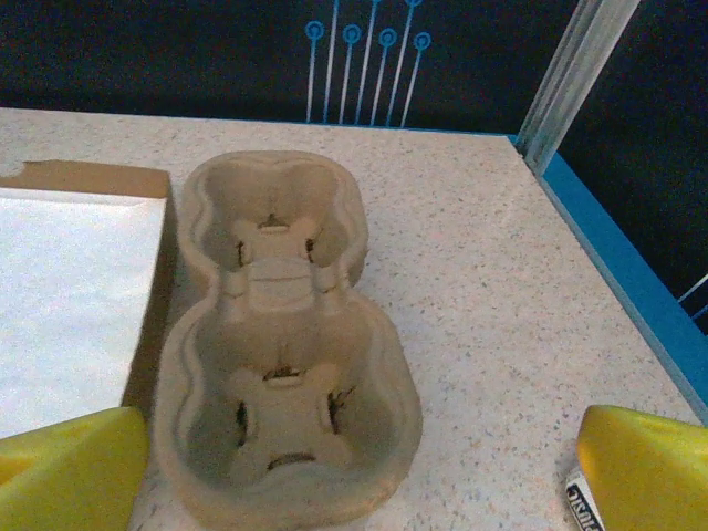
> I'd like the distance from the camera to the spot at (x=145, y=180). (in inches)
11.4in
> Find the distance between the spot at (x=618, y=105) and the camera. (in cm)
42.9cm
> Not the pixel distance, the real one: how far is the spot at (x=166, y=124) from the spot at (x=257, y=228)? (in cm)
22.1cm
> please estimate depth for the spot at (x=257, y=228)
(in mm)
282mm
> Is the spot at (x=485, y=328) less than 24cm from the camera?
no
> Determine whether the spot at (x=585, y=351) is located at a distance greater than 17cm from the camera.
yes
